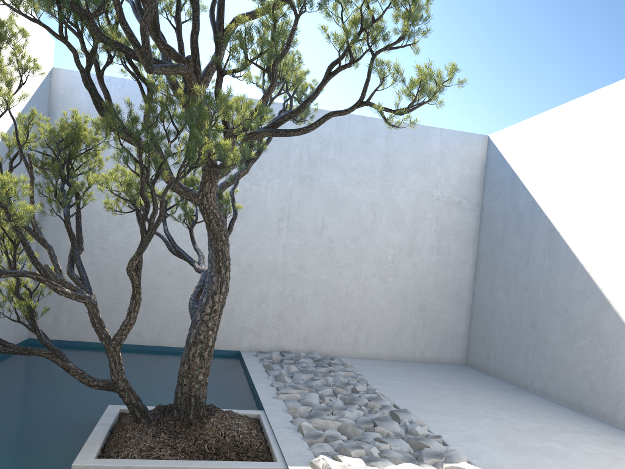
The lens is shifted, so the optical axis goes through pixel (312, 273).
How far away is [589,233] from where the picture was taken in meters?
4.61

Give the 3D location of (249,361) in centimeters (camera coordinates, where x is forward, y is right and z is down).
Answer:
(538, -63, 87)

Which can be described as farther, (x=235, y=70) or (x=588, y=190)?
(x=588, y=190)

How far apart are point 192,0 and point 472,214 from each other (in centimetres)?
482

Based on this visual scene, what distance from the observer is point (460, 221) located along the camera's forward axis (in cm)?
641

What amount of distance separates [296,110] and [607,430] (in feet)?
11.0

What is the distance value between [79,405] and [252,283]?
8.77ft

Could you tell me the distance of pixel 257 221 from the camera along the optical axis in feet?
19.4

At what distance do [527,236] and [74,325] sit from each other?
4.73 metres

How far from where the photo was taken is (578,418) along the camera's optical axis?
4.29 metres

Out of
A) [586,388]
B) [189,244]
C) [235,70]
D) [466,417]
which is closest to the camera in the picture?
[235,70]

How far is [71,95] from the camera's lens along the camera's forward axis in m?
5.49

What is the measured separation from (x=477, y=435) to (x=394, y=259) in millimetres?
2987

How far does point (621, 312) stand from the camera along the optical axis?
4.19m

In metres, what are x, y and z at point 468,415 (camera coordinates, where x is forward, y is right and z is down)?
(4.04, 1.17, 1.06)

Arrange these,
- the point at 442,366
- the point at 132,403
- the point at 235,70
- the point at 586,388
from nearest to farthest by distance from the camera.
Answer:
the point at 235,70 < the point at 132,403 < the point at 586,388 < the point at 442,366

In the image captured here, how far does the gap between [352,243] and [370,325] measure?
3.19 feet

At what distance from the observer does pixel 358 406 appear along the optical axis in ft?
12.9

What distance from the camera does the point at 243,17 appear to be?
7.31 feet

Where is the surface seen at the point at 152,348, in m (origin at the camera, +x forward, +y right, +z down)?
(5.74, -1.70, 0.79)

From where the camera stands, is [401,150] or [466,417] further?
[401,150]

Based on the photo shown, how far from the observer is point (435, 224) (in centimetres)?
634
